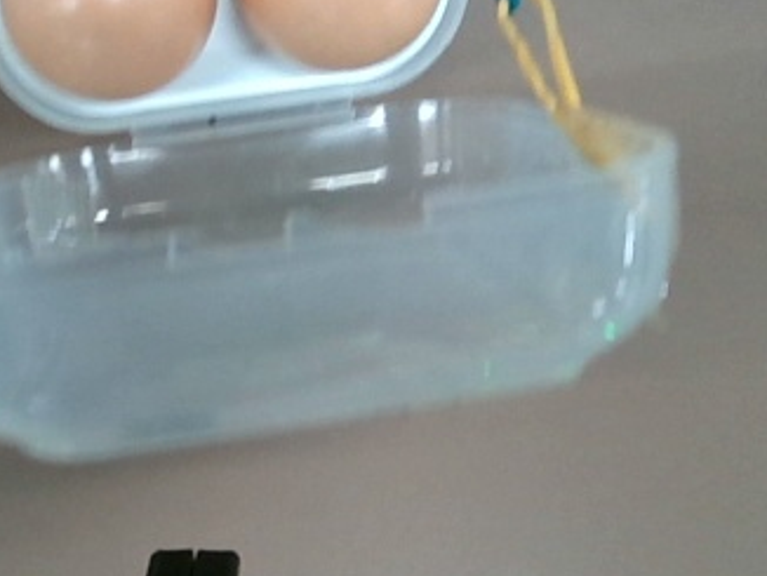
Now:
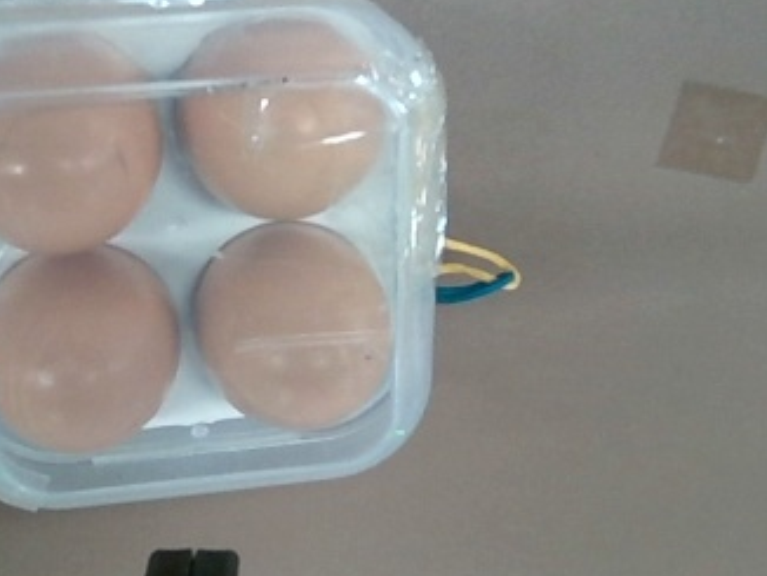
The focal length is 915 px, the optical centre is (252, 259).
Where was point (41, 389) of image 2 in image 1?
[65, 14]
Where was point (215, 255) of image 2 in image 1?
out of view
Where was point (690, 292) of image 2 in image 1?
out of view
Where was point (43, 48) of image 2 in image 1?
out of view
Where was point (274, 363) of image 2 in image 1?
out of view
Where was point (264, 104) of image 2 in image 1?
out of view
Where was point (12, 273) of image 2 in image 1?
out of view
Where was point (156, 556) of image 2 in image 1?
on the gripper
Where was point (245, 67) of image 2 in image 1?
out of view
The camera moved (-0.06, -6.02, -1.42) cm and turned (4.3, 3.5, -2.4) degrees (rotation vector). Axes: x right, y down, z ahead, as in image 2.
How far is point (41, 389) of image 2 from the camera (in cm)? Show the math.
Same point in image 1: (65, 14)
Lens distortion: small
Without the rotation = (65, 14) rotated by (-4.3, -3.5, 2.4) degrees = (19, 75)
Parallax in y = 75 - 389 = -314 px
Pixels from centre = 75 - 259 = -184 px
Depth = (focal length * move down - pixels from centre * move ahead) / parallax = (915 * (-6.02) - (-184) * (-1.42)) / (-314) = (-5508.3 - 261.28) / (-314) = -5769.58 / (-314) = 18.4 cm
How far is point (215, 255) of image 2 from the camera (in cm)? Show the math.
Same point in image 1: out of view, so can't triangulate
Depth by eye ≈ 20.0 cm
